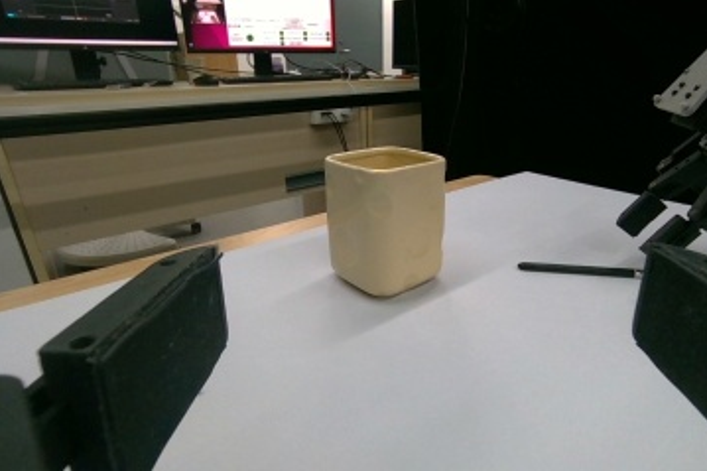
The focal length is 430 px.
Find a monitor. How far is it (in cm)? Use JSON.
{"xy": [258, 26], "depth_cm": 171.2}
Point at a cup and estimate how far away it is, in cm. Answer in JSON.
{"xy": [386, 180], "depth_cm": 31.2}
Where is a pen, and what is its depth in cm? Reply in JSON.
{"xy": [629, 272], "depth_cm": 38.5}
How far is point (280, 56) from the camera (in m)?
1.914
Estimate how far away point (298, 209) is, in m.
2.382
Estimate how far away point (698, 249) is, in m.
0.436
